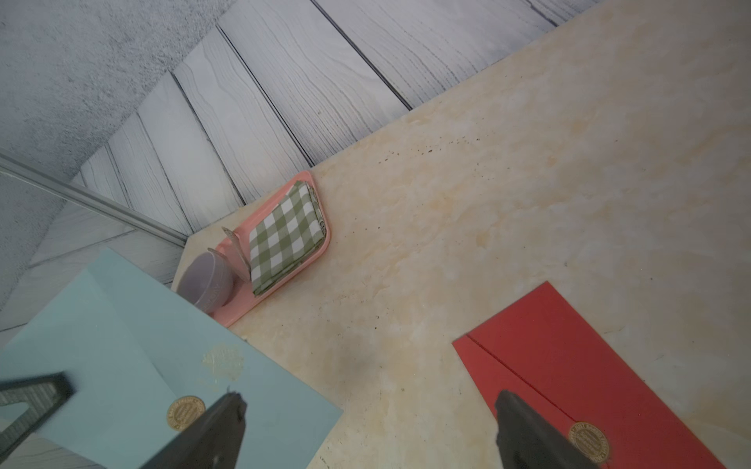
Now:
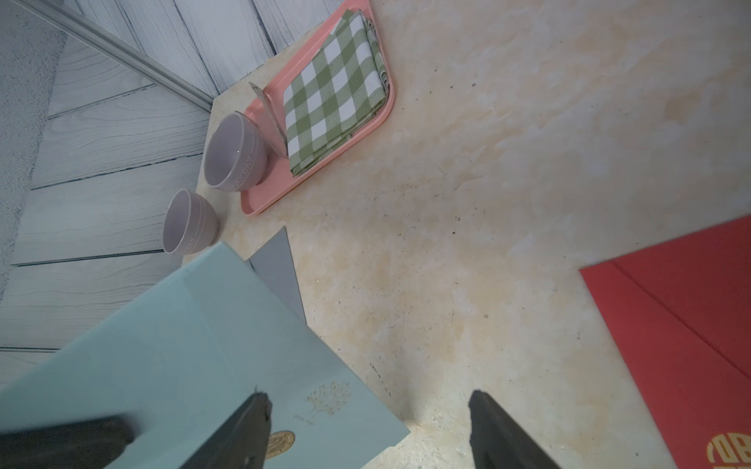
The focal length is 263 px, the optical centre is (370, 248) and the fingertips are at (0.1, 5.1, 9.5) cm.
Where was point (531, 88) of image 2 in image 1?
[410, 230]
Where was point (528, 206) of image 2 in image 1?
[418, 303]
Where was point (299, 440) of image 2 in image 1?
out of view
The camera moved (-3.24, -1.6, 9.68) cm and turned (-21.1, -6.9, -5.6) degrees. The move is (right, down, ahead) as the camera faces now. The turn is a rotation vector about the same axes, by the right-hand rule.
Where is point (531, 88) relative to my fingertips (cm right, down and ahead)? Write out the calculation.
Match in image 1: (410, 230)
Lens distortion: small
With the camera's turn undone = (410, 230) rotated by (21.1, 6.9, 5.6) degrees = (456, 130)
Disparity in x = 456 − 531 = -75 px
Pixels from centre = 456 − 370 = 86 px
Depth = (focal length × move right − pixels from centre × move ahead) ÷ disparity = (263 × (-3.24) − 86 × 9.68) ÷ (-75) = (-852.12 − 832.48) ÷ (-75) = -1684.6 ÷ (-75) = 22.5 cm
Right of the camera ≈ 13.8 cm
Down from the camera ≈ -12.8 cm
Offset = (right, down, depth) − fingertips = (13.8, -12.8, 22.5) − (0.1, 5.1, 9.5) = (13.7, -17.9, 13.0) cm
Is that point where the fingertips would close? no
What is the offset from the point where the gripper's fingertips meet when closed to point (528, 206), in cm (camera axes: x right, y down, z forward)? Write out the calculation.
Match in image 1: (418, 303)
Lens distortion: small
With the camera's turn undone = (418, 303) rotated by (21.1, 6.9, 5.6) degrees = (450, 211)
Disparity in x = 450 − 528 = -78 px
Pixels from centre = 450 − 370 = 80 px
Depth = (focal length × move right − pixels from centre × move ahead) ÷ disparity = (263 × (-3.24) − 80 × 9.68) ÷ (-78) = (-852.12 − 774.4) ÷ (-78) = -1626.52 ÷ (-78) = 20.9 cm
Right of the camera = (x − centre x) × depth ÷ focal length = (528 − 370) × 20.9 ÷ 263 = 12.6 cm
Down from the camera = (y − centre y) × depth ÷ focal length = (206 − 248) × 20.9 ÷ 263 = -3.3 cm
Offset = (right, down, depth) − fingertips = (12.6, -3.3, 20.9) − (0.1, 5.1, 9.5) = (12.5, -8.4, 11.4) cm
Is that point where the fingertips would close? no
